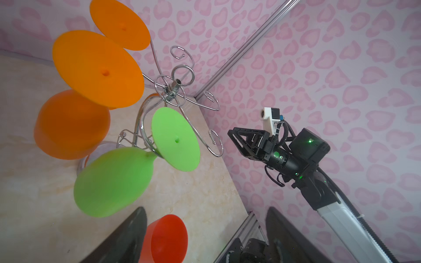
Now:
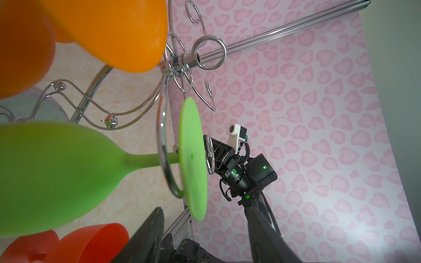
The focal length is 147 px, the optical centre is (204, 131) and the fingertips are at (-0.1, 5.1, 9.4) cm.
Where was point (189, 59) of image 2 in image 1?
[174, 84]
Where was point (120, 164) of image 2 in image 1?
[144, 158]
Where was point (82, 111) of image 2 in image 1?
[135, 144]
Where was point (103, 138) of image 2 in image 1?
[132, 149]
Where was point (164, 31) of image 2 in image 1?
[142, 79]
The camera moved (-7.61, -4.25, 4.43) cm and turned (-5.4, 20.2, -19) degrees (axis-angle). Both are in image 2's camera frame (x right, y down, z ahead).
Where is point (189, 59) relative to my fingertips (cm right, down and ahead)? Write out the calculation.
Match in image 1: (174, 84)
Lens distortion: small
With the camera's turn undone = (174, 84) rotated by (5.4, -20.2, 19) degrees = (136, 43)
Shift in x = 136 − 189 = -53 px
Pixels from centre = 136 − 204 = -68 px
Depth = (focal length × move right − pixels from centre × move ahead) / shift = (147 × (-7.61) − (-68) × 4.43) / (-53) = (-1118.67 − (-301.24)) / (-53) = -817.43 / (-53) = 15.4 cm
Right of the camera ≈ -1.6 cm
Down from the camera ≈ -7.1 cm
From the fingertips = (right, down, depth) − fingertips = (-1.6, -7.1, 15.4) − (-0.1, 5.1, 9.4) = (-1.5, -12.2, 6.0) cm
Between the fingers? no
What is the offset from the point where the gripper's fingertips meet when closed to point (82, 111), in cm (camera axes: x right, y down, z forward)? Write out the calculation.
Match in image 1: (135, 144)
Lens distortion: small
With the camera's turn undone = (135, 144) rotated by (5.4, -20.2, 19) degrees = (58, 92)
Shift in x = 58 − 82 = -24 px
Pixels from centre = 58 − 204 = -146 px
Depth = (focal length × move right − pixels from centre × move ahead) / shift = (147 × (-7.61) − (-146) × 4.43) / (-24) = (-1118.67 − (-646.78)) / (-24) = -471.89 / (-24) = 19.7 cm
Right of the camera ≈ -16.4 cm
Down from the camera ≈ -2.5 cm
From the fingertips = (right, down, depth) − fingertips = (-16.4, -2.5, 19.7) − (-0.1, 5.1, 9.4) = (-16.3, -7.6, 10.3) cm
Between the fingers? no
